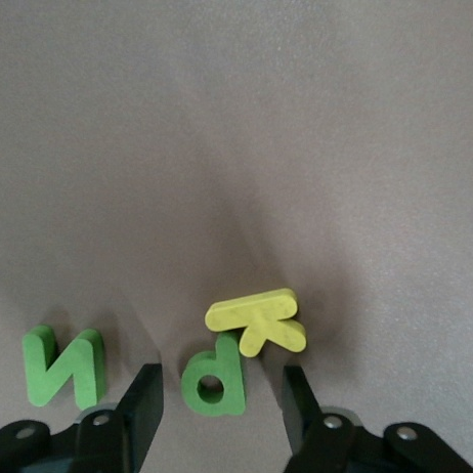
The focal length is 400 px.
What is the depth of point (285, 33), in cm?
12.5
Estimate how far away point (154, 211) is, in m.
0.142
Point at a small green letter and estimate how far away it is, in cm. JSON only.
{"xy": [81, 362], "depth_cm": 15.2}
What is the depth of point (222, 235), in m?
0.142
